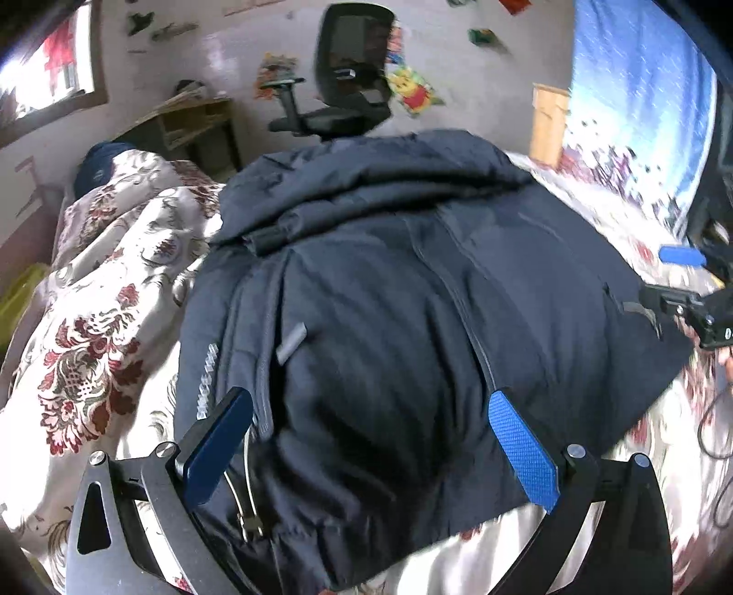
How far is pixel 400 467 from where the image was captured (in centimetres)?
13.9

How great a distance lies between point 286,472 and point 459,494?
0.121 meters

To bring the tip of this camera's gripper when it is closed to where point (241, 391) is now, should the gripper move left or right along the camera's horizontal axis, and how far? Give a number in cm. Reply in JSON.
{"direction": "left", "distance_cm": 4.9}

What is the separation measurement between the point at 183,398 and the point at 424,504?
169 millimetres

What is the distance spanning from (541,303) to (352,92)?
1.095 m

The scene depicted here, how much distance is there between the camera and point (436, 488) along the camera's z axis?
0.517 feet

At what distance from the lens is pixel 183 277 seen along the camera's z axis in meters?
0.277

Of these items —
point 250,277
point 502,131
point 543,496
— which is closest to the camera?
point 543,496

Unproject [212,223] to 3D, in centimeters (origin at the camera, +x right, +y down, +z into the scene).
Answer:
(-27.9, -15.3, 43.3)

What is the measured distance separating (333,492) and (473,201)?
35.6cm

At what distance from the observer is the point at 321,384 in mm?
143

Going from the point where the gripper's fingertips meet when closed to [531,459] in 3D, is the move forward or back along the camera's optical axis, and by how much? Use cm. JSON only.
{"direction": "back", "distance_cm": 6.2}

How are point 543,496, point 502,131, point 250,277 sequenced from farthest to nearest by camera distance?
point 502,131 → point 250,277 → point 543,496

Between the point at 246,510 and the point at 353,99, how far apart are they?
1.203 meters

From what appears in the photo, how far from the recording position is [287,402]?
0.447 ft

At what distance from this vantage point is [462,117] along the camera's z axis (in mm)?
1709

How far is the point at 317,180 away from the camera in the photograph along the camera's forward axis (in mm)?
294

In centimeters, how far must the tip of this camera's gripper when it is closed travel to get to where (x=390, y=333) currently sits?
4.7

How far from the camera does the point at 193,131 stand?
847 millimetres

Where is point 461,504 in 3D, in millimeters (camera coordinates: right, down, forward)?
(65, 136, 152)

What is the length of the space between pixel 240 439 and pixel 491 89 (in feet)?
8.157

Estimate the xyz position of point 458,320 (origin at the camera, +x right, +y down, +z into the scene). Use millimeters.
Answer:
(66, 9, 197)

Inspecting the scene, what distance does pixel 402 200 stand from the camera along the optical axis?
0.300 m

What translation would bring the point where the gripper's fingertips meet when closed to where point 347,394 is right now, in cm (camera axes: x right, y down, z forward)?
(-1.1, 1.1, 1.3)

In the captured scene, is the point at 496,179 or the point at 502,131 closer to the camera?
the point at 496,179

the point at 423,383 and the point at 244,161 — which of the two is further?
the point at 244,161

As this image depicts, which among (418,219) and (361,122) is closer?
(418,219)
